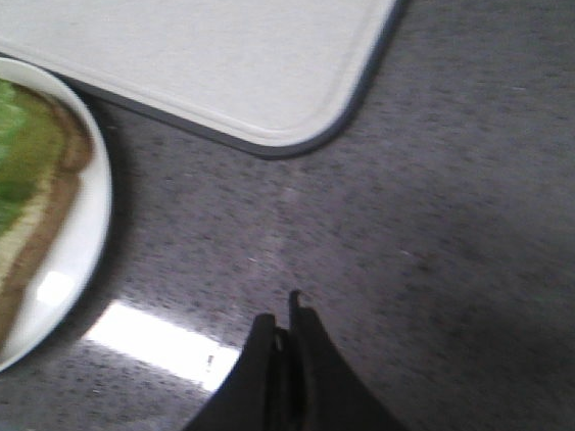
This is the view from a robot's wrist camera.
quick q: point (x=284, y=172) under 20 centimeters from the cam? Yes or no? No.
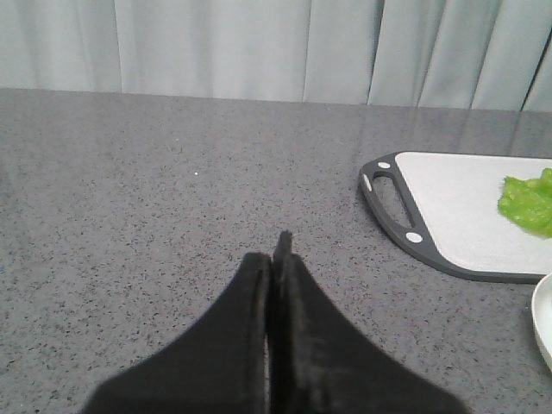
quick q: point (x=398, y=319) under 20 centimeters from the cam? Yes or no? No.
